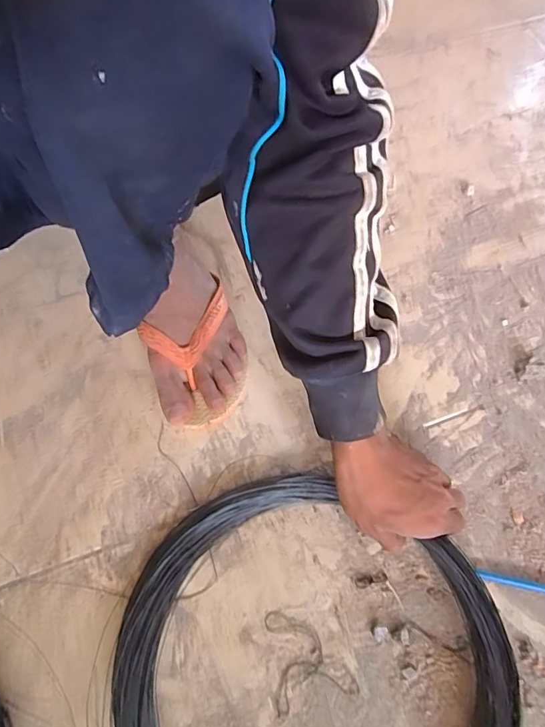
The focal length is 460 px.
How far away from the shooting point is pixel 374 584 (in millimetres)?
367

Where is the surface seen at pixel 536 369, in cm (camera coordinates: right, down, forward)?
(26.2, 1.0, 47.8)

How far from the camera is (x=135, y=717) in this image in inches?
11.35

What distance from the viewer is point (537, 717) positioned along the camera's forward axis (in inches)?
12.85

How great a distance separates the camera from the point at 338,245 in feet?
0.964

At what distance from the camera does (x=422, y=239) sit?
0.564 metres

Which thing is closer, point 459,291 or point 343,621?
point 343,621

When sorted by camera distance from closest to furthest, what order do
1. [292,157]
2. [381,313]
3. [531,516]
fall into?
1. [292,157]
2. [381,313]
3. [531,516]

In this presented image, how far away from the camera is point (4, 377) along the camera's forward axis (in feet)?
1.422

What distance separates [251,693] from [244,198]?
35.3 centimetres

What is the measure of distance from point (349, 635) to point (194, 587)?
5.18 inches

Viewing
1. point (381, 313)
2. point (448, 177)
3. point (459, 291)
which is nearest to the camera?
point (381, 313)

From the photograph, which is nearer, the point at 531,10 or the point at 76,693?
the point at 76,693

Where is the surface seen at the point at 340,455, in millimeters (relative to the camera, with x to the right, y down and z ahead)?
(48, 67, 325)

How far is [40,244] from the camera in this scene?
1.657ft

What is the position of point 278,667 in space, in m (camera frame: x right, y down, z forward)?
(0.005, 0.238, 0.329)

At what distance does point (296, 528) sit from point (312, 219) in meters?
0.247

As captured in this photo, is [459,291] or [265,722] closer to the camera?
[265,722]

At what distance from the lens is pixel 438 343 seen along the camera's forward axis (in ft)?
1.624

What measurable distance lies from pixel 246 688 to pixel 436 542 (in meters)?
0.191

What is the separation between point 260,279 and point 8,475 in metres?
0.280

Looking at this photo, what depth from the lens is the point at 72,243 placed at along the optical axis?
514 mm

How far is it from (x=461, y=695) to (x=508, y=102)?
714 millimetres
